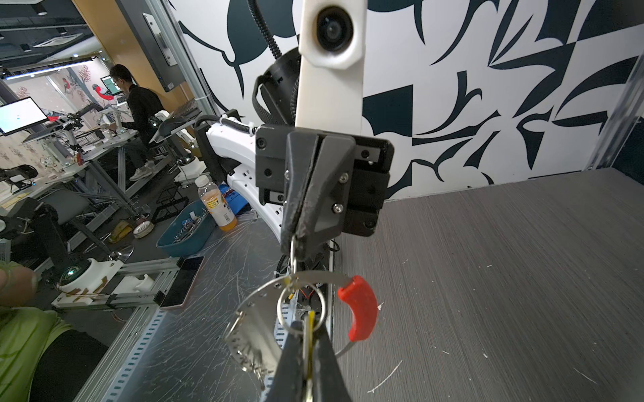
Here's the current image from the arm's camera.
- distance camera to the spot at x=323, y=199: 11.3 cm
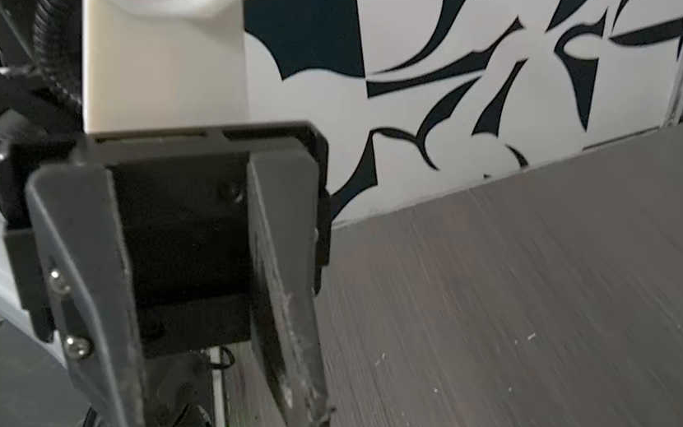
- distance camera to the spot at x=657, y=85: 84.1 cm
